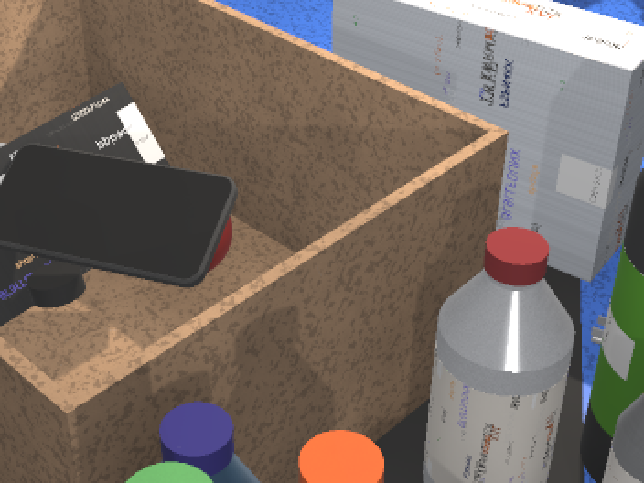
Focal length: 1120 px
1. Let me know the depth of the cap at (x=55, y=284). Answer in metres. Leave out the unit.
0.625
2. Check: the box at (x=522, y=85) nearer than 1 meter to camera?
Yep.
3. Check: the surface at (x=105, y=443) nearer than 0.2 meters to camera?
Nope.
4. I'd like to know the distance between the surface at (x=520, y=130) and the box at (x=522, y=85). Answer in metres. Leave out the unit.
0.034
5. what is distance of the surface at (x=207, y=262) to the camera
Answer in metres. Leave out the unit.
0.587
